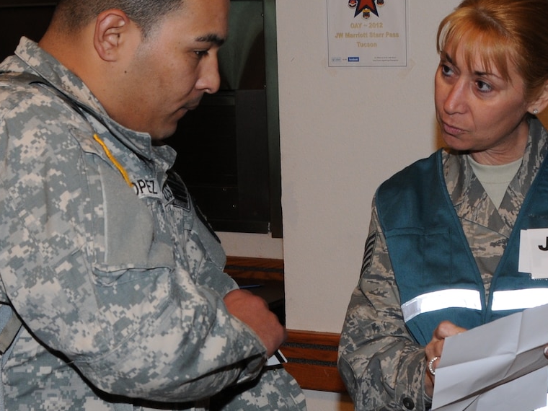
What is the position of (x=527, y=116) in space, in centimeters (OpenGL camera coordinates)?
(49, 17, -189)

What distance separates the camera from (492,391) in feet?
5.53

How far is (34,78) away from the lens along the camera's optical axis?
1.44m

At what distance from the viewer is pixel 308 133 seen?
9.24ft

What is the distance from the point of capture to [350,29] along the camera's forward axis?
2.72 m

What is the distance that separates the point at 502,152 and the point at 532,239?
201 millimetres

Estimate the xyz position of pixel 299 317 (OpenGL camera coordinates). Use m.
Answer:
(0.08, -0.33, -2.90)

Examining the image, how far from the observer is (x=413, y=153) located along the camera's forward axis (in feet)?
8.77

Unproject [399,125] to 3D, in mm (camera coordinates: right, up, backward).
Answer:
(344, 218, -2690)

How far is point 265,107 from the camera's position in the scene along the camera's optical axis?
13.4ft

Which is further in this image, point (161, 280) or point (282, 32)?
point (282, 32)

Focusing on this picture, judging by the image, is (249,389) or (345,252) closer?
(249,389)

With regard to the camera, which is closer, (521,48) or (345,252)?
(521,48)

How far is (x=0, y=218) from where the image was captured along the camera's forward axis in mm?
1288

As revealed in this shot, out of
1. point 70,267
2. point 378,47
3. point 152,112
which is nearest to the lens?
point 70,267

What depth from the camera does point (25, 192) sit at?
129 centimetres

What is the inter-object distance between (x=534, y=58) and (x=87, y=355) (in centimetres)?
97

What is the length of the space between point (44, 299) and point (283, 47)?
169 centimetres

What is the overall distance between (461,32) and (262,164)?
2398 mm

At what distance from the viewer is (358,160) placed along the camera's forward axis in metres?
2.75

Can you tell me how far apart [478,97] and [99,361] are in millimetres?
864

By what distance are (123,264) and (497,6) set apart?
0.88 m

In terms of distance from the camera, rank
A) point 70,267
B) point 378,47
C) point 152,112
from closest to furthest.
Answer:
point 70,267
point 152,112
point 378,47
